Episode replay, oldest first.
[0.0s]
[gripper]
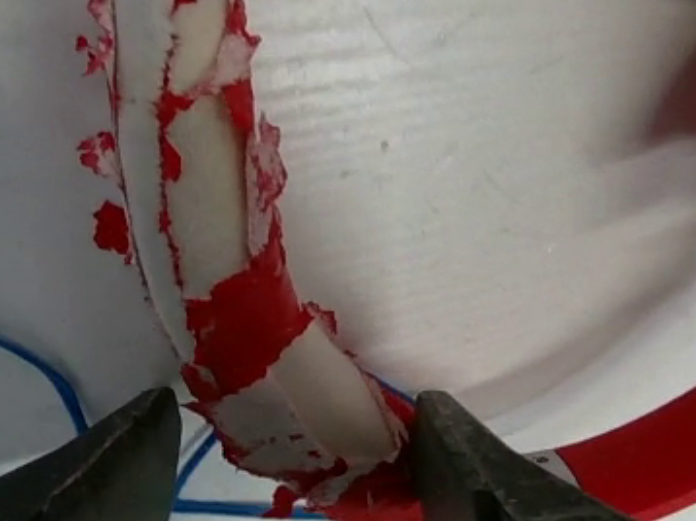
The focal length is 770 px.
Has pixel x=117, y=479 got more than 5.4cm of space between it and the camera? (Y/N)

Y

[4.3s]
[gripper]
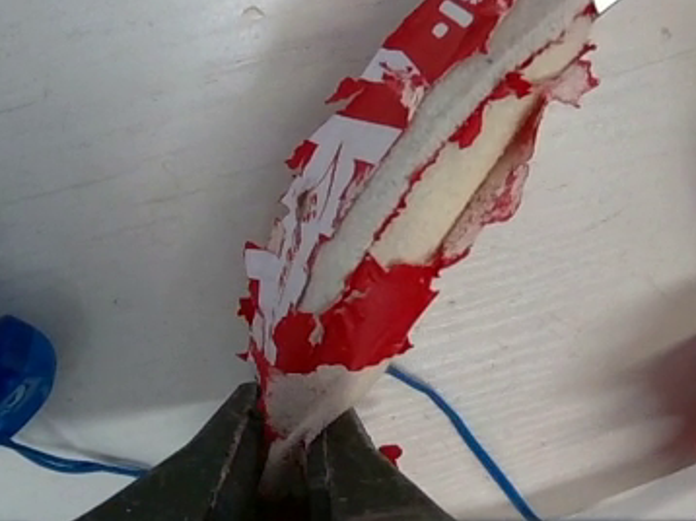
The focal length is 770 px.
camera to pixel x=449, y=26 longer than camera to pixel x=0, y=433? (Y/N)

N

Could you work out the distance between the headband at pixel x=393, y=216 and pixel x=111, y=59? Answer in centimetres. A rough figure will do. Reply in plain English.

Just about 5cm.

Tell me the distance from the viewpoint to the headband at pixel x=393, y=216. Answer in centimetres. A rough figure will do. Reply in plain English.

I'd estimate 11cm.

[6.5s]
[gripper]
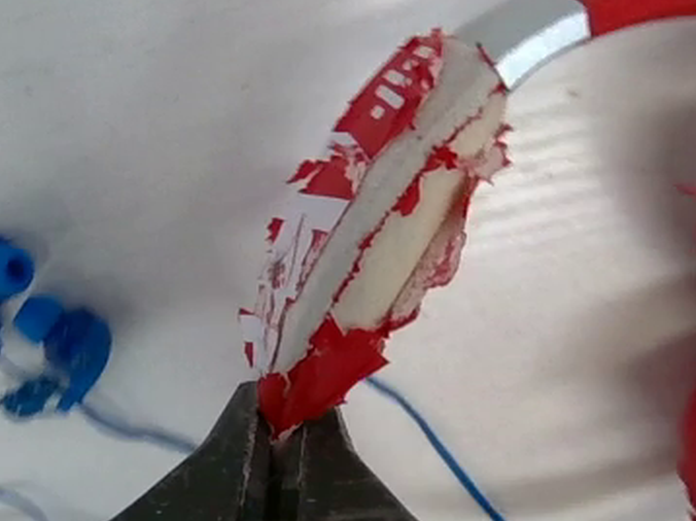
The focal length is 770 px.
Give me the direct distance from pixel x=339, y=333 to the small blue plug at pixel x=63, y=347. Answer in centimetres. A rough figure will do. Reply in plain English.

My estimate is 8cm.

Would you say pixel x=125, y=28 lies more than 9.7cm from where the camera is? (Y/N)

Y

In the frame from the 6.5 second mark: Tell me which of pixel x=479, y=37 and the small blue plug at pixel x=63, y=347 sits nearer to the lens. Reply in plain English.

Pixel x=479, y=37.

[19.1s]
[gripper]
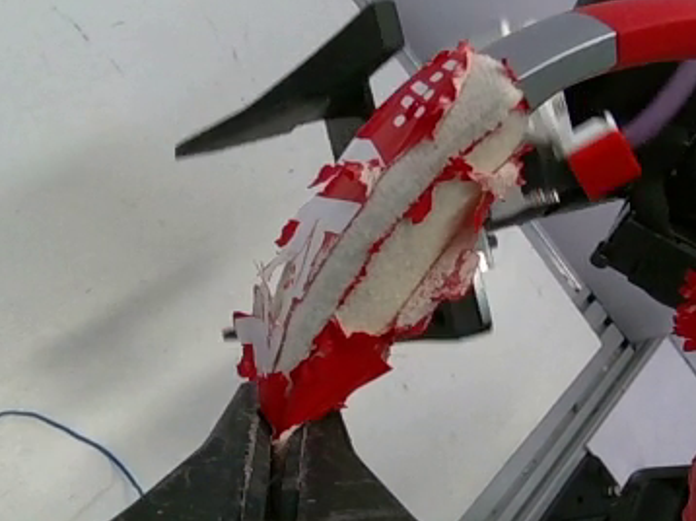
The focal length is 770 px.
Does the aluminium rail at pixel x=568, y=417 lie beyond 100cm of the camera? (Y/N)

N

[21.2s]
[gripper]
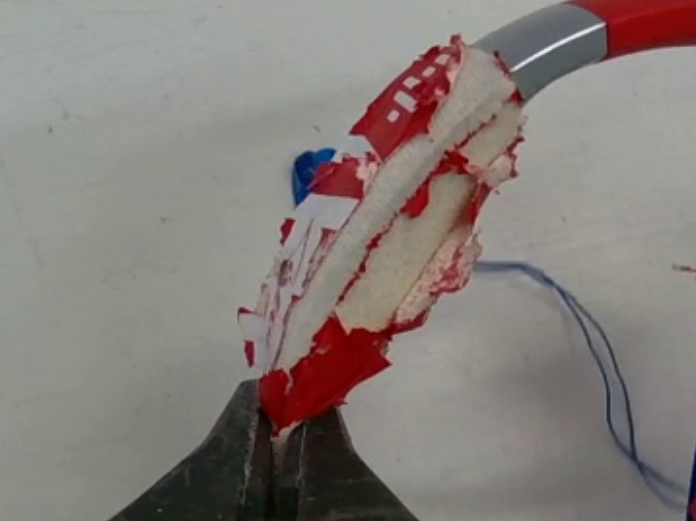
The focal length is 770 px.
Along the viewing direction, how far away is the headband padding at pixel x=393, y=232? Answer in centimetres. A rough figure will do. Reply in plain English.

Its depth is about 11cm.

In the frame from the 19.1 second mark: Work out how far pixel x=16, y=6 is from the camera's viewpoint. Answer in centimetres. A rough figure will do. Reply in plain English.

I'd say 55cm.

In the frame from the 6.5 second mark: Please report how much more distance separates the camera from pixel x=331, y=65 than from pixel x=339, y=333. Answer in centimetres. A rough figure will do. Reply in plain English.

Roughly 5cm.

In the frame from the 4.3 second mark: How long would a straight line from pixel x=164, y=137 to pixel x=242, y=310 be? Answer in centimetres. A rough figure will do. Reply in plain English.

Looks like 3cm.

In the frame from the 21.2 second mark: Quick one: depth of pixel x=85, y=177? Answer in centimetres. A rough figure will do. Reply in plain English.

The camera is 32cm from pixel x=85, y=177.

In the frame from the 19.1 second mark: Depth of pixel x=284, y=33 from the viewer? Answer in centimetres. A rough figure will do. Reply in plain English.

The depth is 68cm.

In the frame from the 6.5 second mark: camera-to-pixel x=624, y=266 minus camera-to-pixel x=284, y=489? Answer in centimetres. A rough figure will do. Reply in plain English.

by 10cm

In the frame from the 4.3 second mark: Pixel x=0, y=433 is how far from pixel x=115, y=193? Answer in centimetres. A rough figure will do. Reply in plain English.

Straight line: 5cm.

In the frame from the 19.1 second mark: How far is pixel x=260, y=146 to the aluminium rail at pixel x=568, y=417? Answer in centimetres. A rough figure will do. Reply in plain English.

Roughly 36cm in a straight line.

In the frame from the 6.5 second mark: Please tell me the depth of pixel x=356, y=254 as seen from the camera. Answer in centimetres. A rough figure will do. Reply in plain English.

Around 11cm.

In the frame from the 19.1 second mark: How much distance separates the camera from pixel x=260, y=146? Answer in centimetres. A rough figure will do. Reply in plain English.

Around 62cm.

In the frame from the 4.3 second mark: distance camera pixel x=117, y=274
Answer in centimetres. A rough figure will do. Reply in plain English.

It's roughly 13cm from the lens.

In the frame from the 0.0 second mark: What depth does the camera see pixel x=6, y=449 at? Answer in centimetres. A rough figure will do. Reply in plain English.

14cm.

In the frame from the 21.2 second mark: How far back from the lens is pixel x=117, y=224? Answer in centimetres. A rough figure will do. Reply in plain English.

Approximately 32cm.

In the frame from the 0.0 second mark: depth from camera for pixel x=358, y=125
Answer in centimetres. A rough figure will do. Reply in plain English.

That's 13cm.

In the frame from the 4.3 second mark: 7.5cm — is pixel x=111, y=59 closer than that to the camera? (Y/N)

N

